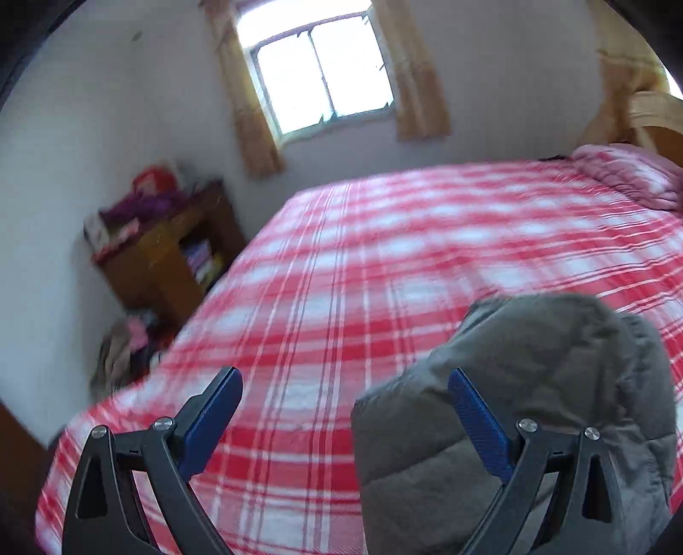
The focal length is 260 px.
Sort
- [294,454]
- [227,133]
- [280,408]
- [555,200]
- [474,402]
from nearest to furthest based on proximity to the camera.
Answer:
[474,402] → [294,454] → [280,408] → [555,200] → [227,133]

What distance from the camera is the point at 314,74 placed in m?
1.48

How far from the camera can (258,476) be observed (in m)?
0.22

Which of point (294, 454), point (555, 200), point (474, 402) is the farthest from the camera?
point (555, 200)

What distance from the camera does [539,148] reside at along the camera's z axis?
56.17 inches

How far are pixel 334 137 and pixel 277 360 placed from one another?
1850 mm

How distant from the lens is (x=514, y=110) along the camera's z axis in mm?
1312

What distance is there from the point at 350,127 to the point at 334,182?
18.23 inches

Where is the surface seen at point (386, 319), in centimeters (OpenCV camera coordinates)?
(6.0, 3.7, 37.2)

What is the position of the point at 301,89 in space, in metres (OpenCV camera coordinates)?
(-0.333, -1.578, 1.556)

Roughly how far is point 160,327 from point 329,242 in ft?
4.58

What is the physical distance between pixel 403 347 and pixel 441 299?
0.11m

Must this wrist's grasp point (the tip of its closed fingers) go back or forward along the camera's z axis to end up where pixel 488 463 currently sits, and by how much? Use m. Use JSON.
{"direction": "back", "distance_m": 0.065}

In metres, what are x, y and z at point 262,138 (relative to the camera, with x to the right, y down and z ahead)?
(-0.614, -1.169, 1.649)

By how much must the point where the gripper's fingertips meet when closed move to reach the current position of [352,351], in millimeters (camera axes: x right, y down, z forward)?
(11, 41, 209)

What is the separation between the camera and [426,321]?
1.148 feet

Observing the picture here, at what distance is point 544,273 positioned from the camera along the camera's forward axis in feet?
1.14

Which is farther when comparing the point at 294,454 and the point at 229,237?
the point at 229,237

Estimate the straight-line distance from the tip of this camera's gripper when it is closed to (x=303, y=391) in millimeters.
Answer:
200

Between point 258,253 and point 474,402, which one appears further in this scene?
point 258,253

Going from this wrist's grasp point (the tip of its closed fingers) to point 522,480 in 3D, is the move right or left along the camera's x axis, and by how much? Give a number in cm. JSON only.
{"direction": "right", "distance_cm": 4.5}

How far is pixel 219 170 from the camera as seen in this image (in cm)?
188.1

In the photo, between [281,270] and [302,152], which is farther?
[302,152]

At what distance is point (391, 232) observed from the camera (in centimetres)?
60.1

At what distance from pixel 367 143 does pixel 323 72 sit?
2.309 ft

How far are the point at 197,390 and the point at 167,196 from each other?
5.269 feet

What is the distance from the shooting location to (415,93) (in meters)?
1.35
